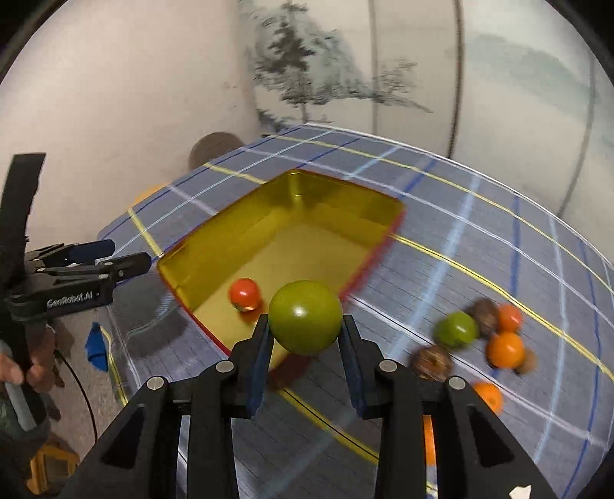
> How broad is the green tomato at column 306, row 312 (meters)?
0.034
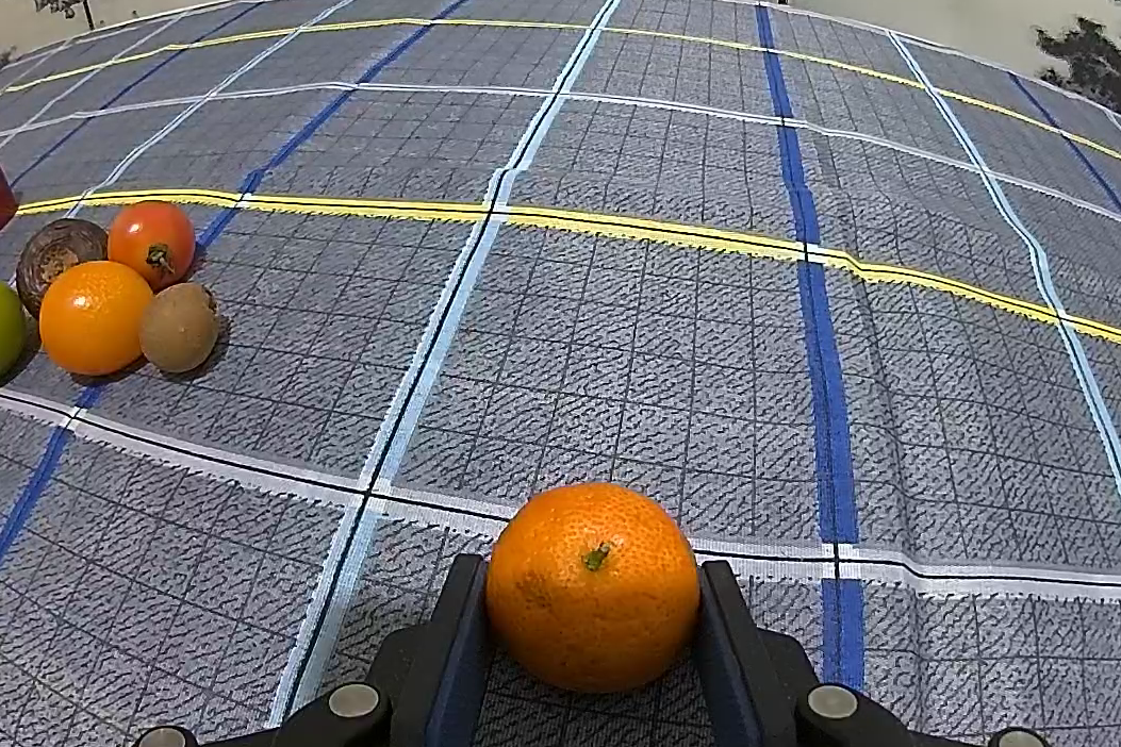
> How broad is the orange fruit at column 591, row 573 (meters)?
0.035
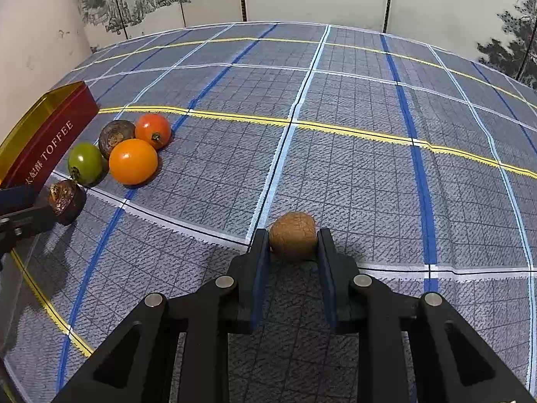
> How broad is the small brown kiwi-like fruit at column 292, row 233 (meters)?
0.022
